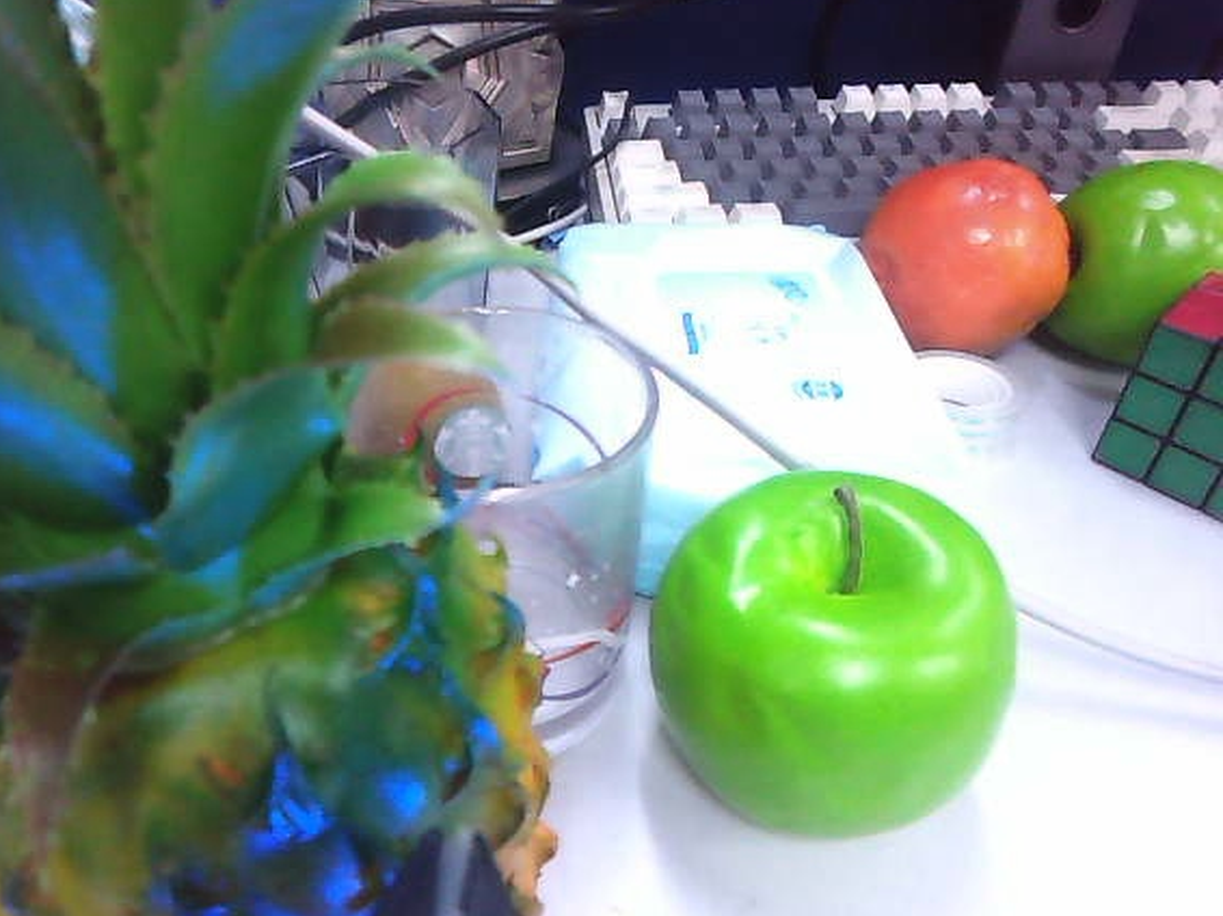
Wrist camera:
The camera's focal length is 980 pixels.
The nearer to the camera, of the keyboard and the waxy green fruit seen at (830, 711), is the waxy green fruit.
The direct distance between the keyboard seen at (770, 152) and the waxy green fruit seen at (830, 711) works out to 33.6 centimetres.
The estimated width of the waxy green fruit seen at (830, 711) is 7.4 centimetres.
